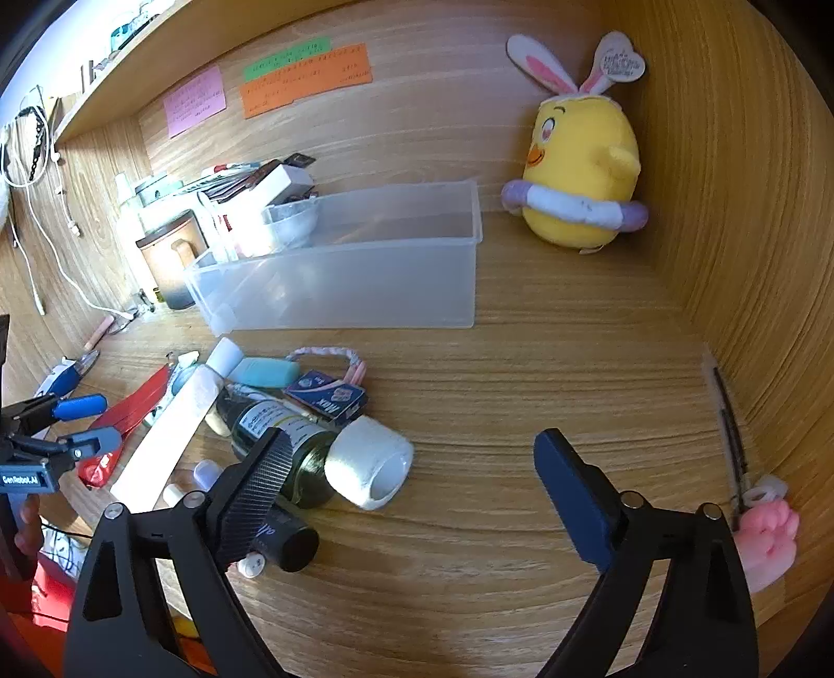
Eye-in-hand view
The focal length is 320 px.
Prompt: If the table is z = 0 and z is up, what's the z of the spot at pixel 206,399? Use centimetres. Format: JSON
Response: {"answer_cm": 2.9}

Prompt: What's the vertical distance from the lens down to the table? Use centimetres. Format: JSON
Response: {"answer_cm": 15.1}

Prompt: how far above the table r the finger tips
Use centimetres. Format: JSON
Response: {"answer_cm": 4.0}

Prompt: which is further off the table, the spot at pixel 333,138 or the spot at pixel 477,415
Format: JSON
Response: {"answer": "spot at pixel 333,138"}

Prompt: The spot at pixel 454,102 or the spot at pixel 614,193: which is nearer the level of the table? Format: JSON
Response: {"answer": "spot at pixel 614,193"}

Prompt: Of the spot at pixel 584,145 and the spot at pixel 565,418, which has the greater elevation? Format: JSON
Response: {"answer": "spot at pixel 584,145"}

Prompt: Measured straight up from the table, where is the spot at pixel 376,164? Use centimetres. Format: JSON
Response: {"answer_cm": 8.7}

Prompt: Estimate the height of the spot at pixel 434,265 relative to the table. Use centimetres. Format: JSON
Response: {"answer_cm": 5.5}

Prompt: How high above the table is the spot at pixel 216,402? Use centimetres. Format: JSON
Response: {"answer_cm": 2.5}

